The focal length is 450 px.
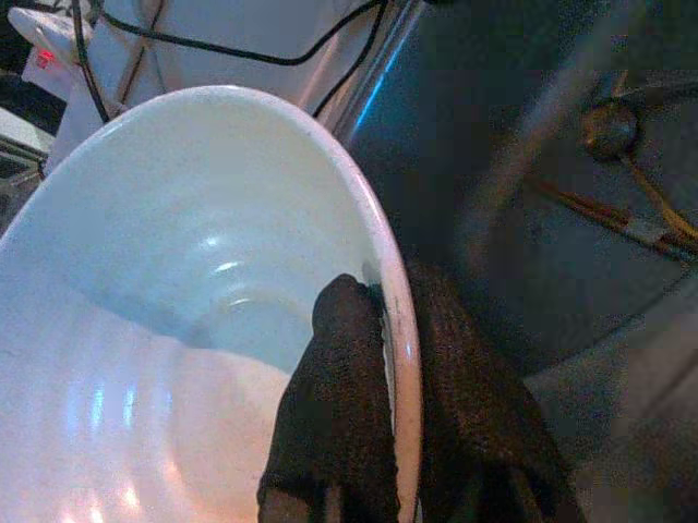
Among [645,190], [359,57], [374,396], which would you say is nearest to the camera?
[374,396]

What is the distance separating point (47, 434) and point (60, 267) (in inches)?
2.24

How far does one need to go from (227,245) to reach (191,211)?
0.054ft

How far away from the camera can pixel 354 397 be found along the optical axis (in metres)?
0.063

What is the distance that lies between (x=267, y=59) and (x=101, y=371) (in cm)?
32.8

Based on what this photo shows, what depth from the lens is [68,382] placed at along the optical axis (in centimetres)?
15.6

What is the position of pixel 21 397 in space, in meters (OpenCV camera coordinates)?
(-0.112, 0.045, 0.149)

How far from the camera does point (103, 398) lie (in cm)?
15.8

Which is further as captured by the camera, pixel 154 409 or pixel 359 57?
pixel 359 57

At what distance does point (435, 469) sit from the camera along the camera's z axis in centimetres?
6.2

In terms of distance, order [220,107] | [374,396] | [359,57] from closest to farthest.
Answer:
[374,396]
[220,107]
[359,57]

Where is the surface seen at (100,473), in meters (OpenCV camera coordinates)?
(-0.084, 0.071, 0.149)

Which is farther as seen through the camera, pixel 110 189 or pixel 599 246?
pixel 599 246

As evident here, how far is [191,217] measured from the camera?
0.492 ft

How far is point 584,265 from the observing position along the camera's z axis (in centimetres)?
33.6

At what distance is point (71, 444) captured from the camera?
15.1cm

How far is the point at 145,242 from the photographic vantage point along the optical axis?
15.5 centimetres

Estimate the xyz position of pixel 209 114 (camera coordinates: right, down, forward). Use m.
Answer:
(-0.038, -0.040, 0.119)

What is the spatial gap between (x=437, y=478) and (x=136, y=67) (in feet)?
1.561

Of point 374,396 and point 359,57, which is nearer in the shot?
point 374,396

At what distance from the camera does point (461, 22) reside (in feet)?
1.284

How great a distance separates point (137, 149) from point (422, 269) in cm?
9.9

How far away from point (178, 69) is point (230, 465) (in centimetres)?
40.9
